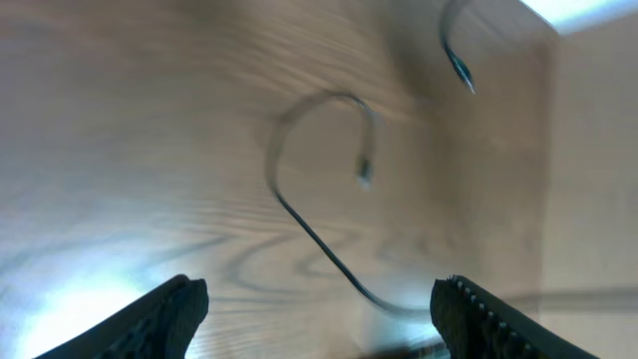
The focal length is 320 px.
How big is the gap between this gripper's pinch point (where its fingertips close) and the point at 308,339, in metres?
0.391

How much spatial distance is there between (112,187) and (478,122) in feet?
2.072

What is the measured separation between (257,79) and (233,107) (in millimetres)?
47

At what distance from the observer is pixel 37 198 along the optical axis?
280 mm

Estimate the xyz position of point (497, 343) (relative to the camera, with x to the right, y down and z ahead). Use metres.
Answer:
(0.039, 0.036, 0.070)

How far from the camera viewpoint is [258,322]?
398 mm

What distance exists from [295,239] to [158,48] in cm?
26.9

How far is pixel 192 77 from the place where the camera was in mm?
349

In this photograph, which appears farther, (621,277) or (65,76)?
(621,277)

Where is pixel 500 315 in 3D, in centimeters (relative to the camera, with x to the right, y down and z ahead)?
(3.9, 3.0, 7.0)

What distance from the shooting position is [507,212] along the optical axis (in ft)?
2.369

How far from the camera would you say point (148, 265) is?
0.330 meters

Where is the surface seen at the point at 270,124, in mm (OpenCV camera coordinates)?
(-62, -69, 401)

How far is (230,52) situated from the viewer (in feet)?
1.216

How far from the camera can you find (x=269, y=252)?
0.404 m

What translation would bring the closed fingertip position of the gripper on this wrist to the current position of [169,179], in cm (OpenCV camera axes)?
(-15.8, -3.4, 24.3)

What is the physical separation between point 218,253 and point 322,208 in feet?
0.487

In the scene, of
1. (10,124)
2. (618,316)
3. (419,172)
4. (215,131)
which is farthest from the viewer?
(618,316)

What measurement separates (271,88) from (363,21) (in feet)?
0.623

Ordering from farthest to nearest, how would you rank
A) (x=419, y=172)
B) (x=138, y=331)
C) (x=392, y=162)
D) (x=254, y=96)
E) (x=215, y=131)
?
(x=419, y=172) > (x=392, y=162) > (x=254, y=96) > (x=215, y=131) > (x=138, y=331)

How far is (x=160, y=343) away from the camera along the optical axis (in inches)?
3.11

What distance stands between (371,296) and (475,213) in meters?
0.298

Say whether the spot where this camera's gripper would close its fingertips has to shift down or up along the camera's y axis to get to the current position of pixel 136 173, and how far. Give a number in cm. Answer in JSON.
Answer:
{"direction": "up", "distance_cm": 4.0}

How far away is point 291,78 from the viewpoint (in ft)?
1.361

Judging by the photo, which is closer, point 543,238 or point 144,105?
point 144,105

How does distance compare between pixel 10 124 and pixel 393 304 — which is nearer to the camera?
pixel 10 124

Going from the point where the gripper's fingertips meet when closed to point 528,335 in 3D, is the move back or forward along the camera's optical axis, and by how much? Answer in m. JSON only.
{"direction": "back", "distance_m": 0.033}
